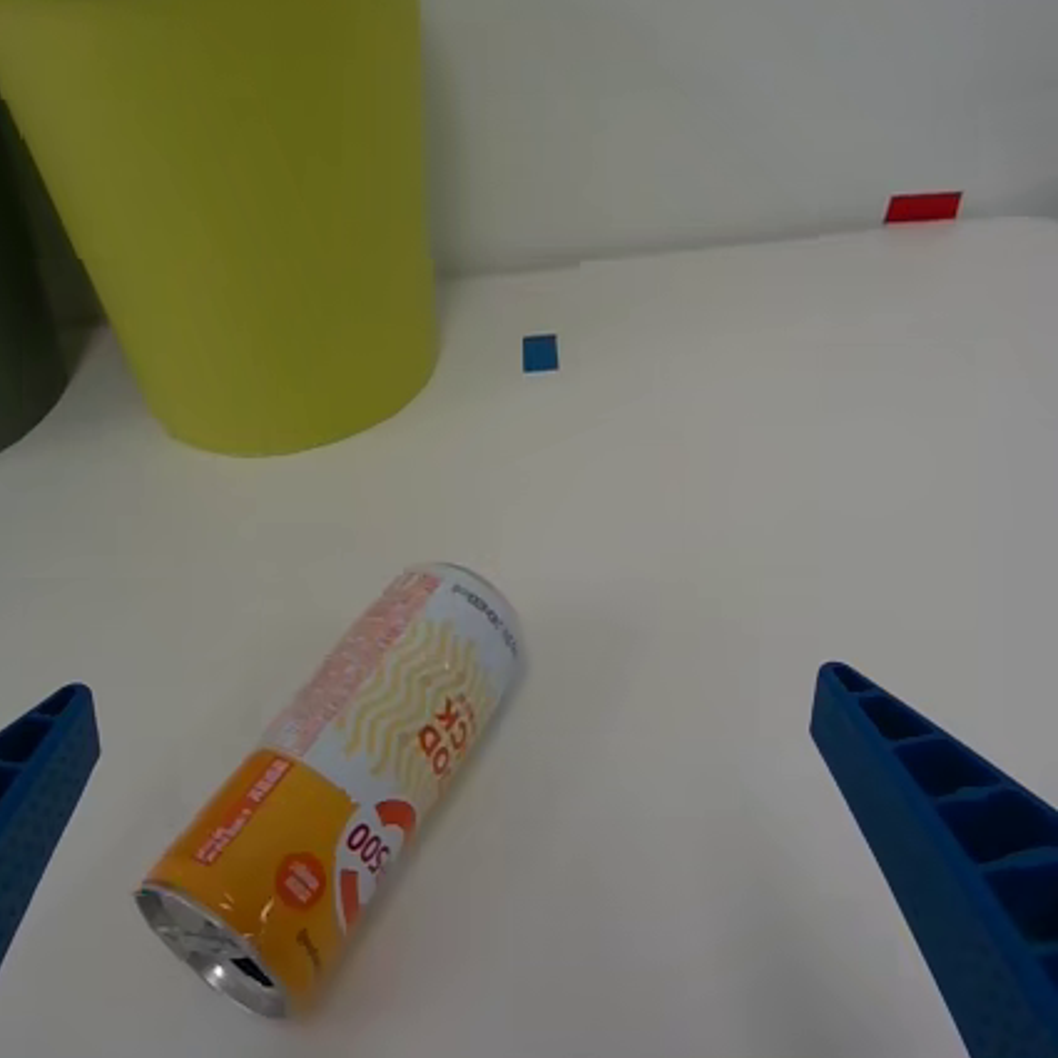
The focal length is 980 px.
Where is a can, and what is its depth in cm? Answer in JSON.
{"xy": [280, 870], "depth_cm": 25.0}
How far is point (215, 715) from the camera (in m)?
0.353
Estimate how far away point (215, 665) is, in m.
0.374
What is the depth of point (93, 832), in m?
0.318
